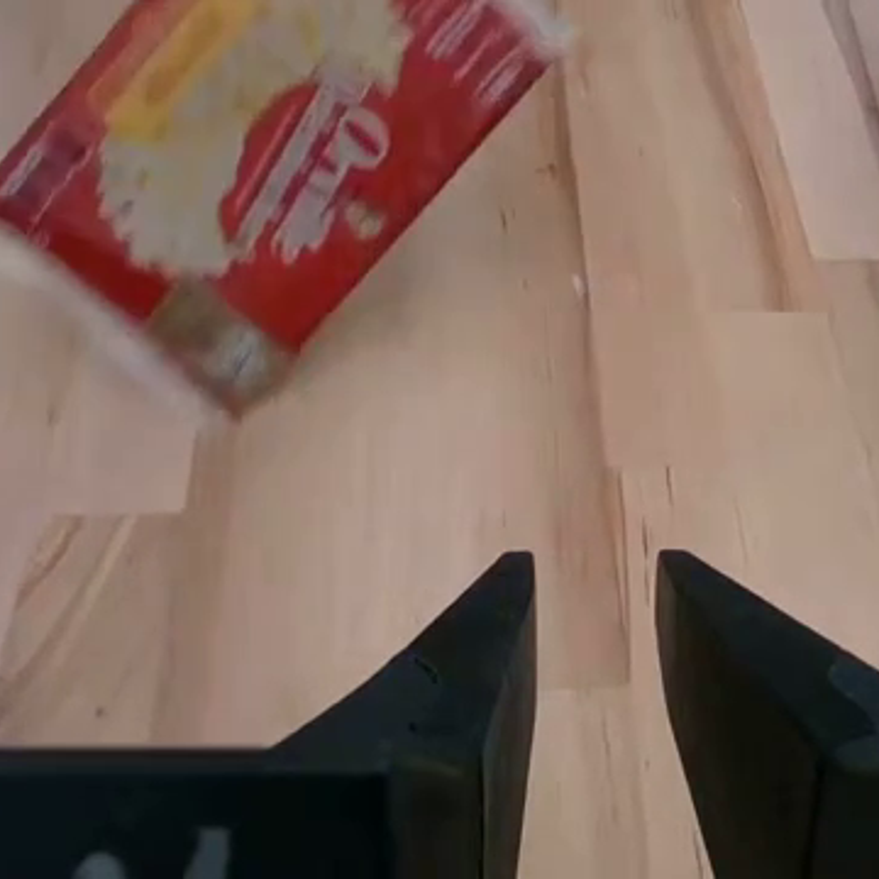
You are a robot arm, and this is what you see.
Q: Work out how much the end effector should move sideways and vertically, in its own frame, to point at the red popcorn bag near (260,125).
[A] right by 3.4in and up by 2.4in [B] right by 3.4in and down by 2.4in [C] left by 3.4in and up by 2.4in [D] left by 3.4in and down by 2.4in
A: C
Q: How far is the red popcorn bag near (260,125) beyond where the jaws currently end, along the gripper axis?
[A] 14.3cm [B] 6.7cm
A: A
